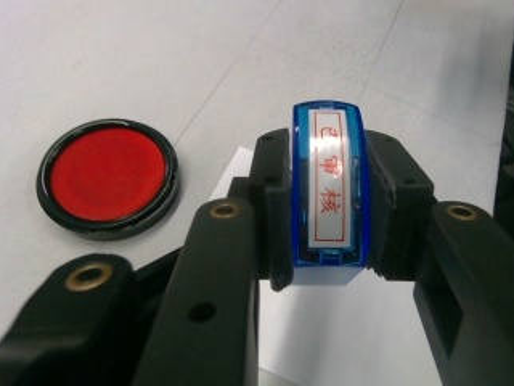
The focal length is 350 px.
Query: How long does the white label measure from end to end?
Result: 41 millimeters
Query: For my lab report, what is the width of the white label?
Result: 11 millimeters
